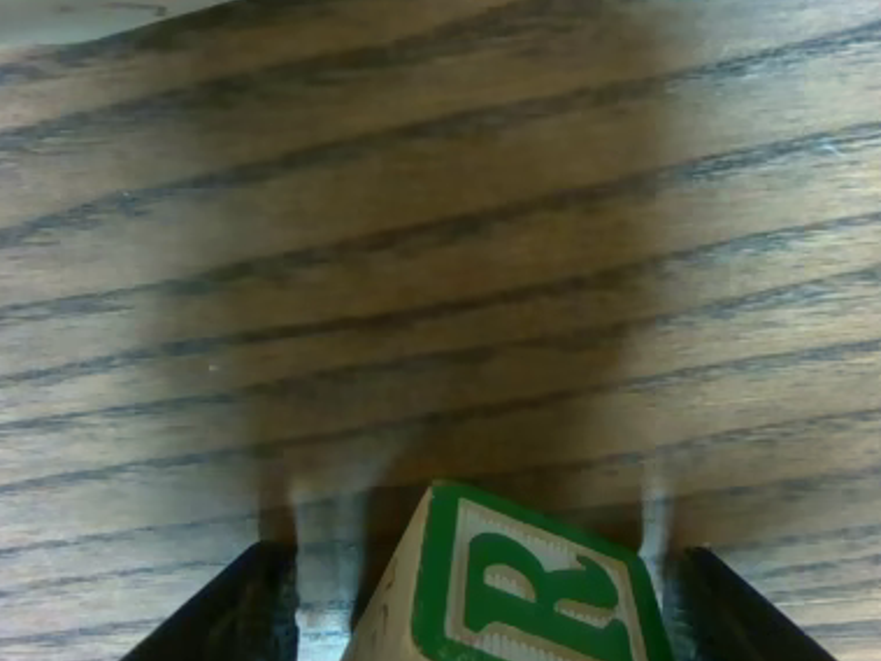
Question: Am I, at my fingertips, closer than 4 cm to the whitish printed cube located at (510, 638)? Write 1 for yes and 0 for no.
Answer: 1

